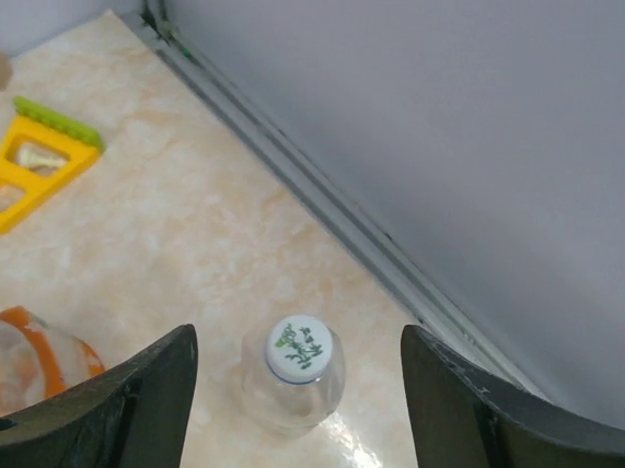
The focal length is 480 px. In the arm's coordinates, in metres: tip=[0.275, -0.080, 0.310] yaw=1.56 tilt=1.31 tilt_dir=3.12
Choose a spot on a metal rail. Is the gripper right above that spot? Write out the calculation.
Metal rail: at (328, 209)
Where the gripper would land: (290, 375)
Gap right in the picture: about 0.045 m
Gap up in the picture: about 0.229 m
Picture right, in the arm's axes = (cos(yaw), sin(yaw)) = (cos(1.56), sin(1.56)) = (0.011, 1.000)
Picture up, in the arm's axes = (-sin(yaw), cos(yaw)) = (-1.000, 0.011)
Move = gap right * picture right + gap up * picture up = 0.045 * (0.011, 1.000) + 0.229 * (-1.000, 0.011) = (-0.229, 0.048) m
Goal = tip + move = (0.275, -0.080) + (-0.229, 0.048) = (0.046, -0.032) m
Distance to move = sqrt((-0.229)^2 + 0.048^2) = 0.234 m
Lined up (within 0.02 m)? 0.234 >= 0.02, so no
